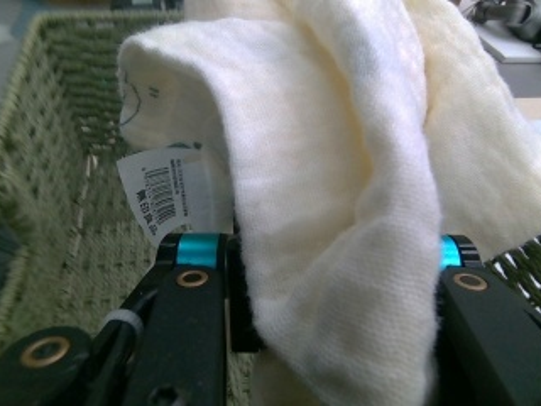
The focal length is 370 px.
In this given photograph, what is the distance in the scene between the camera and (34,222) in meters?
0.184

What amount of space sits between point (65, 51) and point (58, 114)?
0.046 meters

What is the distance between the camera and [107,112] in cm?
29.3

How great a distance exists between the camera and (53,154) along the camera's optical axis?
0.223 m

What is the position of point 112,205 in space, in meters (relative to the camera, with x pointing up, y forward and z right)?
(-0.002, 0.282, -0.121)

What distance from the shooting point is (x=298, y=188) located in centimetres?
8.5

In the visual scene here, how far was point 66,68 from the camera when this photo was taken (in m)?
0.258

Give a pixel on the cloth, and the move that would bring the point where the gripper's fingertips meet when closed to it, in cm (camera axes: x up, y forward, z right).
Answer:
(345, 195), offset (0.9, -3.0, 0.7)

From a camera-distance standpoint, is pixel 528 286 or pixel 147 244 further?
pixel 147 244

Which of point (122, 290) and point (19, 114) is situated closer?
point (19, 114)

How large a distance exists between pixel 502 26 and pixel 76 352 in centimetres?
281.9

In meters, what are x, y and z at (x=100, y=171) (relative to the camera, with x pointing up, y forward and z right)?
(0.026, 0.303, -0.140)

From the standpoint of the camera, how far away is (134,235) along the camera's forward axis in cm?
26.4

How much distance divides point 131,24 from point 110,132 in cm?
9.3

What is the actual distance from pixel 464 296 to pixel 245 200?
0.155 ft

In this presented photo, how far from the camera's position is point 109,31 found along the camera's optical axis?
249 millimetres

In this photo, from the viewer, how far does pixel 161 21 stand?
0.833 feet

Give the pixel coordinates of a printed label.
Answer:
(163, 190)

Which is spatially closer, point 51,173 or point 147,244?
point 51,173
